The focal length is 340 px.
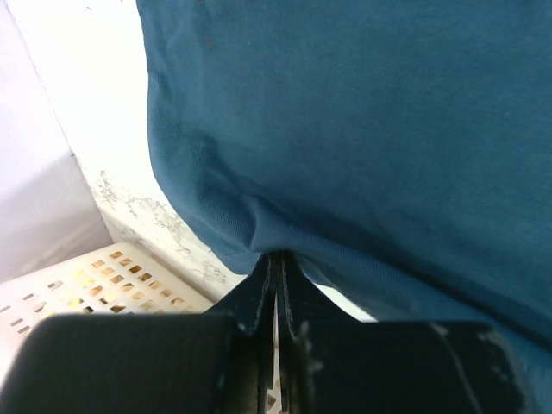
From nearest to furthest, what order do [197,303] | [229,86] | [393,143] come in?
[393,143] < [229,86] < [197,303]

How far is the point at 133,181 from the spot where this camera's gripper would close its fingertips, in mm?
112

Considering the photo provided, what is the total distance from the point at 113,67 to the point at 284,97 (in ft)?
0.306

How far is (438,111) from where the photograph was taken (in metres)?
0.081

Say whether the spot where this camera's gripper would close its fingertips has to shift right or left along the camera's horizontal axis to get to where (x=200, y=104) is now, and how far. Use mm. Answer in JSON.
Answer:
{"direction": "left", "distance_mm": 29}

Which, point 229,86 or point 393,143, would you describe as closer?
point 393,143

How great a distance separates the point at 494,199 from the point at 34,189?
0.865ft

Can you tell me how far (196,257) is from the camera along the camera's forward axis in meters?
0.215

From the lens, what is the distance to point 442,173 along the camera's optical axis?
0.294 ft

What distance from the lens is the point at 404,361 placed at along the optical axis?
1.22 inches

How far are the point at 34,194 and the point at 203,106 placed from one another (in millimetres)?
174

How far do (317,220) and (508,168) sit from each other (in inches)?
2.55

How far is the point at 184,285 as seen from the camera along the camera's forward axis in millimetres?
233

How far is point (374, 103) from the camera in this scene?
0.090 metres

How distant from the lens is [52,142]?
223mm

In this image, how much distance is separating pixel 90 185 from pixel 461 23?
0.853ft

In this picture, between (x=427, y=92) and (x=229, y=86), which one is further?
(x=229, y=86)

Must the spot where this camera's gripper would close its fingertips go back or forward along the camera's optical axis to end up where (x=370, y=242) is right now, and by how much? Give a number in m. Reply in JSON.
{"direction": "back", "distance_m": 0.029}

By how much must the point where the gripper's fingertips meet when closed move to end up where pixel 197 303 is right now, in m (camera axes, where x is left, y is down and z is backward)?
(0.053, 0.044, -0.072)

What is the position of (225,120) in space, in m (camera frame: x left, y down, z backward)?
(0.020, -0.033, -0.125)

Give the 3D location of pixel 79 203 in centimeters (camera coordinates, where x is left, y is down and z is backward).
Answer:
(15.6, -0.3, -26.1)

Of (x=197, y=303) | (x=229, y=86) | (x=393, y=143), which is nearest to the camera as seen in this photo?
(x=393, y=143)

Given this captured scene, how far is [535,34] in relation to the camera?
0.063 meters

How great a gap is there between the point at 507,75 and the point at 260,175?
85 millimetres

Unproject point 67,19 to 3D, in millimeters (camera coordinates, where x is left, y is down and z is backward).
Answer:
(96, -85, -150)

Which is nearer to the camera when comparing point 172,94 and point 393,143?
point 393,143

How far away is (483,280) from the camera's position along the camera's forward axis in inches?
4.00
